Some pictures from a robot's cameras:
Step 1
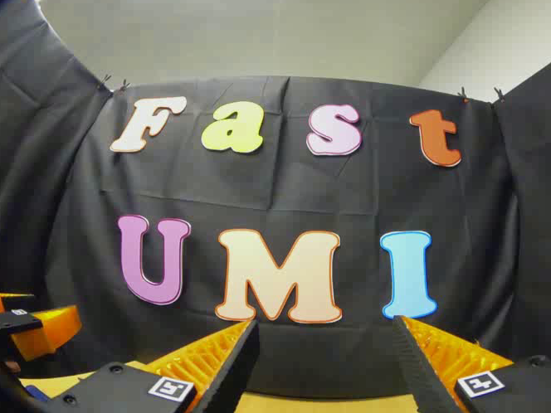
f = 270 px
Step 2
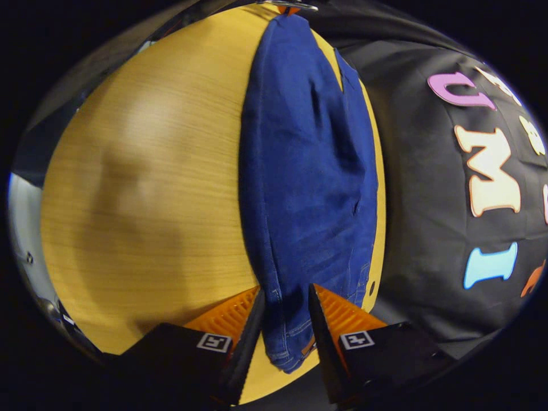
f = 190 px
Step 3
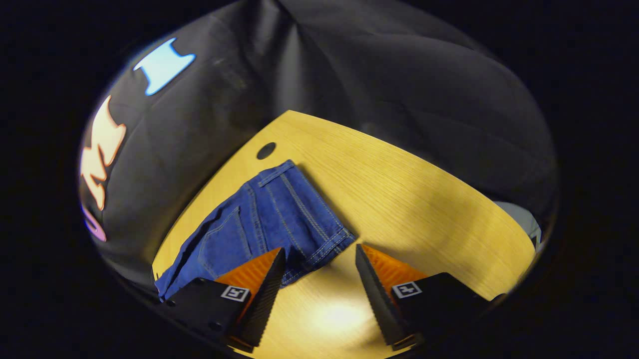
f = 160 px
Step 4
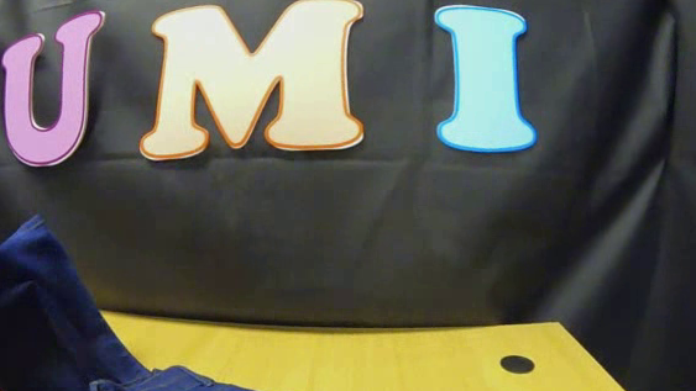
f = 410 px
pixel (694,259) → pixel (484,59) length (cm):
61.2
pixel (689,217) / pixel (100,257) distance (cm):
118.6
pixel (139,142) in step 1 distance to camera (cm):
86.1
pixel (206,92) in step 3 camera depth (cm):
25.8
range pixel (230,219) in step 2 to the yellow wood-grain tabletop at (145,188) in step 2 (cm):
5.9
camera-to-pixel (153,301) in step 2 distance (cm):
7.4
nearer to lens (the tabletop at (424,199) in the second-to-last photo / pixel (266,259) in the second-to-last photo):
pixel (266,259) in the second-to-last photo
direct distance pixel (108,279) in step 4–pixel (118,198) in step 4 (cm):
19.9
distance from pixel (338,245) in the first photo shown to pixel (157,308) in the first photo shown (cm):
56.3
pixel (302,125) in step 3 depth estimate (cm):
33.4
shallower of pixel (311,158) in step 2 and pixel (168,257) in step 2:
pixel (168,257) in step 2
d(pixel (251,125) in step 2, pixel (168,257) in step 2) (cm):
11.2
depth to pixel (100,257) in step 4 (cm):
67.0
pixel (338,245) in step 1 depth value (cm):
68.5
